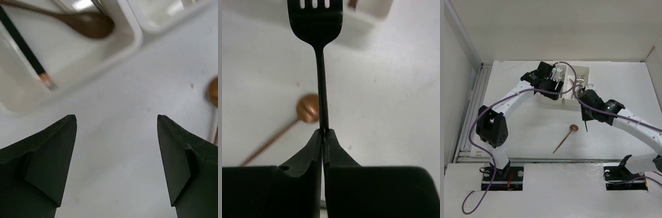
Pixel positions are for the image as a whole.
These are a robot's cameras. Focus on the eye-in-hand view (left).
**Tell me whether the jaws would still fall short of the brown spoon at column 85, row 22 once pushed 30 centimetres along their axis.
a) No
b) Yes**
a

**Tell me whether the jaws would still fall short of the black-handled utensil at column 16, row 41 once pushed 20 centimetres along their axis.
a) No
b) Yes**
a

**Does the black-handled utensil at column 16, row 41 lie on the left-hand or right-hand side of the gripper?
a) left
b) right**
a

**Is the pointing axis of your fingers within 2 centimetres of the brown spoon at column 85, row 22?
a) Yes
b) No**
b

